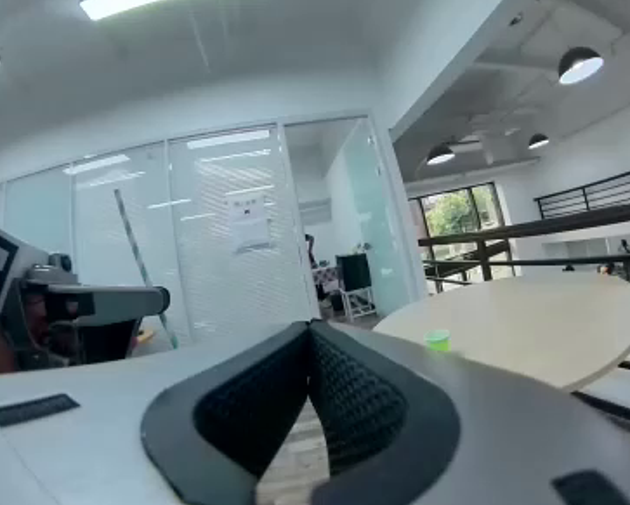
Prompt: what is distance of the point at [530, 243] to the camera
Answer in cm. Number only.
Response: 570.1

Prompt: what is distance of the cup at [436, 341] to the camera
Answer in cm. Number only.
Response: 72.1

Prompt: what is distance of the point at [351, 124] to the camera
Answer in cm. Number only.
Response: 244.5

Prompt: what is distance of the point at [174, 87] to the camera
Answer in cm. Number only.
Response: 208.7

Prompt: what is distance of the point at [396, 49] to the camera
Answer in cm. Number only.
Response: 177.3

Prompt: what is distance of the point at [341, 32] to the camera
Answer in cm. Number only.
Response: 219.1

